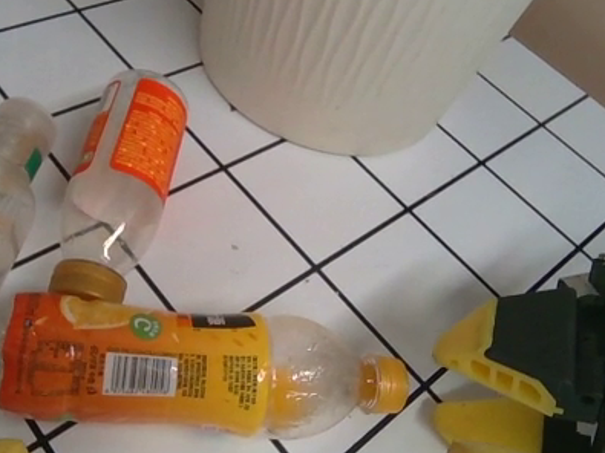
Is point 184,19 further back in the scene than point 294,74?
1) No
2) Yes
2

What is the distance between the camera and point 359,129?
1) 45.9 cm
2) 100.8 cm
1

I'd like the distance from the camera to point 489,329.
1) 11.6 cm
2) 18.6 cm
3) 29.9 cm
3

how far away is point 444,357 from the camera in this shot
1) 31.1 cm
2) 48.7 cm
1

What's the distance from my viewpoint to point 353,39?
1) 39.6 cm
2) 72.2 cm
1

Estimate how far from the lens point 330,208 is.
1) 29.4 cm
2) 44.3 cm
2

